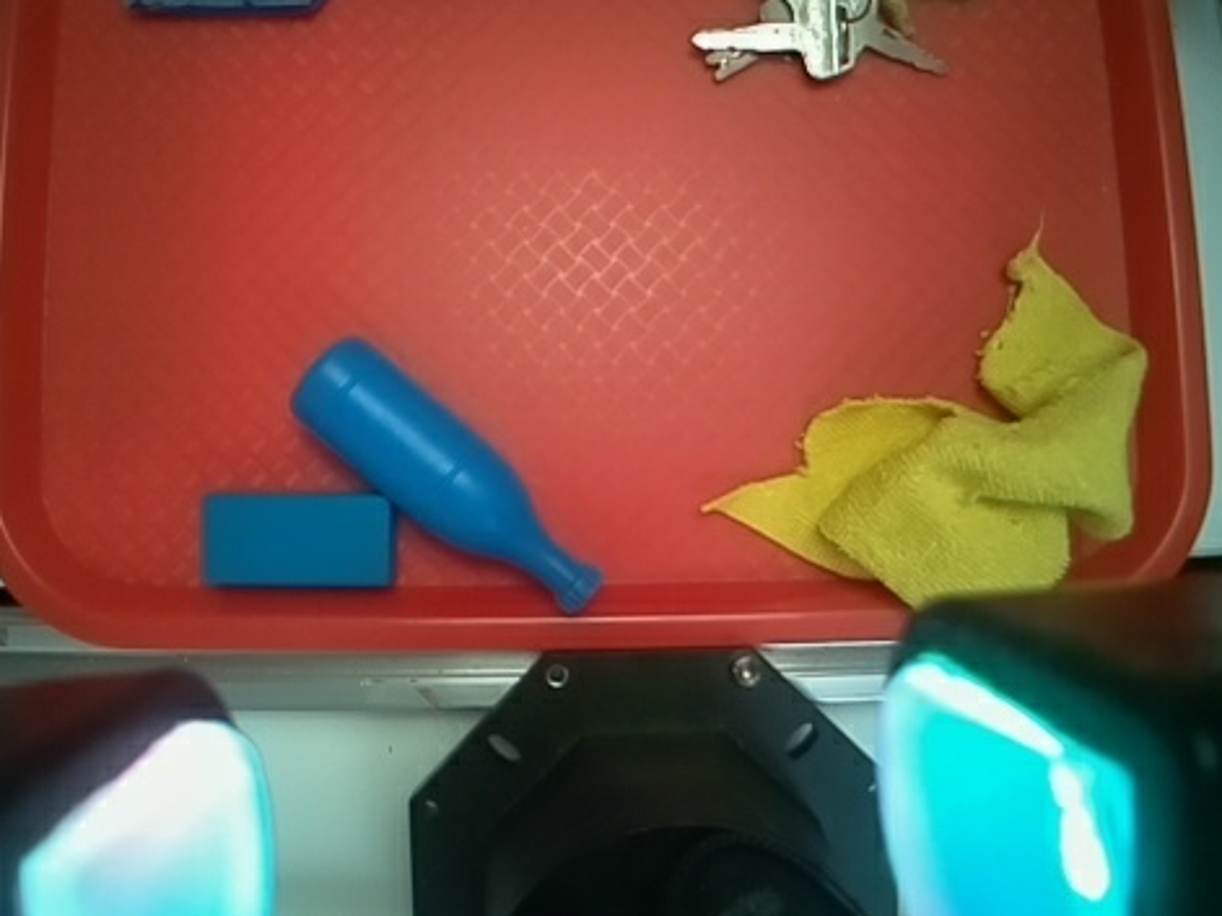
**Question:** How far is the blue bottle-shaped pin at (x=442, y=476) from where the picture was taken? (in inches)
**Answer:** 10.2

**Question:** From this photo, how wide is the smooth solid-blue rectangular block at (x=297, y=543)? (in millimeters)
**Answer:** 30

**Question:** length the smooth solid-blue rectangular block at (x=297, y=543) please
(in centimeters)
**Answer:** 6.2

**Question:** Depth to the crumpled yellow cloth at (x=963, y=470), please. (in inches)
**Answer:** 10.5

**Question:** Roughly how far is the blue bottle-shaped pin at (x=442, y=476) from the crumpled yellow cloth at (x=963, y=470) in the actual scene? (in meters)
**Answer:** 0.162

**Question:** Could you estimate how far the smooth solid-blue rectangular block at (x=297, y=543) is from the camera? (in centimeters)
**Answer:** 26.9

